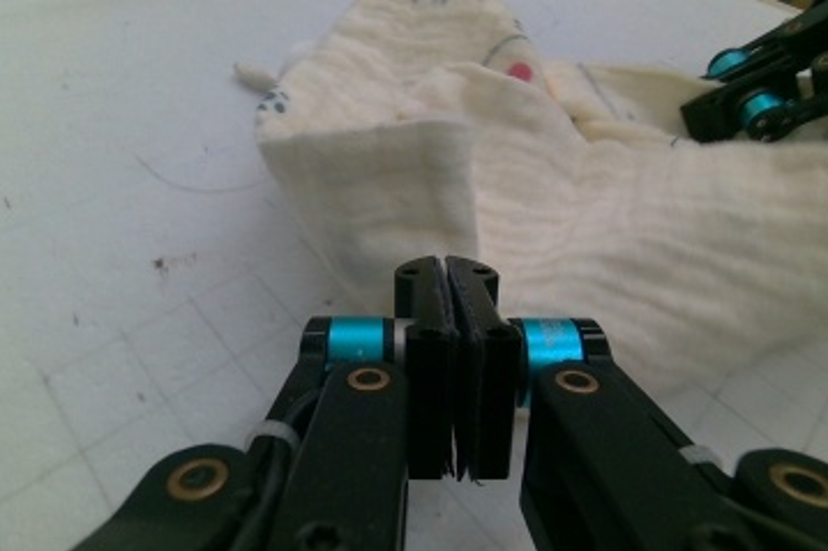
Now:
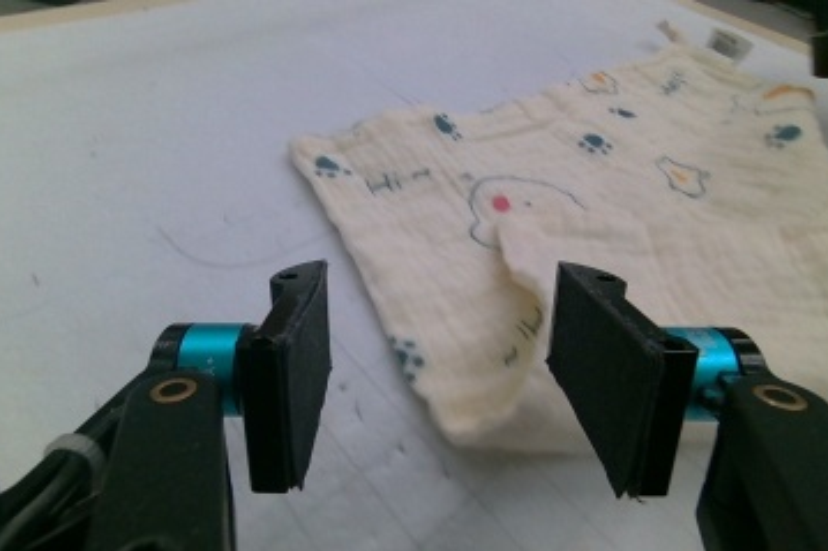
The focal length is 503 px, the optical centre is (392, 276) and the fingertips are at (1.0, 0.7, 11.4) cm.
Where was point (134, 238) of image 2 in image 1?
[111, 165]
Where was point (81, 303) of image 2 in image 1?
[57, 224]
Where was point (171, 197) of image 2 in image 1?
[149, 127]
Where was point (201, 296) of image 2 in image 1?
[184, 219]
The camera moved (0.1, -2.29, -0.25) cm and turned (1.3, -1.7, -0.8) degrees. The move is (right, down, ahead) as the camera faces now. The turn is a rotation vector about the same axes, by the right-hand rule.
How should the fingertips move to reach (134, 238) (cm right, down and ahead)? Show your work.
In image 1: (111, 165)
Lens distortion: small
With the camera's turn undone = (111, 165) rotated by (-1.3, 1.7, 0.8) degrees = (133, 175)
Shift in y = 175 - 238 = -63 px
Pixels from centre = 175 - 276 = -101 px
Depth = (focal length × move down - pixels from centre × move ahead) / shift = (503 × (-2.29) - (-101) × (-0.25)) / (-63) = (-1151.87 - 25.25) / (-63) = -1177.12 / (-63) = 18.7 cm
Right of the camera = (x - centre x) × depth / focal length = (134 - 392) × 18.7 / 503 = -9.6 cm
Down from the camera = (y - centre y) × depth / focal length = (238 - 276) × 18.7 / 503 = -1.4 cm
Offset = (right, down, depth) - fingertips = (-9.6, -1.4, 18.7) - (1.0, 0.7, 11.4) = (-10.6, -2.1, 7.3) cm
Between the fingers? no
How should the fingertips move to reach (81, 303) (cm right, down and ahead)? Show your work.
In image 1: (57, 224)
Lens distortion: small
With the camera's turn undone = (57, 224) rotated by (-1.3, 1.7, 0.8) degrees = (79, 232)
Shift in y = 232 - 303 = -71 px
Pixels from centre = 232 - 276 = -44 px
Depth = (focal length × move down - pixels from centre × move ahead) / shift = (503 × (-2.29) - (-44) × (-0.25)) / (-71) = (-1151.87 - 11) / (-71) = -1162.87 / (-71) = 16.4 cm
Right of the camera = (x - centre x) × depth / focal length = (81 - 392) × 16.4 / 503 = -10.1 cm
Down from the camera = (y - centre y) × depth / focal length = (303 - 276) × 16.4 / 503 = 0.9 cm
Offset = (right, down, depth) - fingertips = (-10.1, 0.9, 16.4) - (1.0, 0.7, 11.4) = (-11.1, 0.2, 5.0) cm
Between the fingers? no
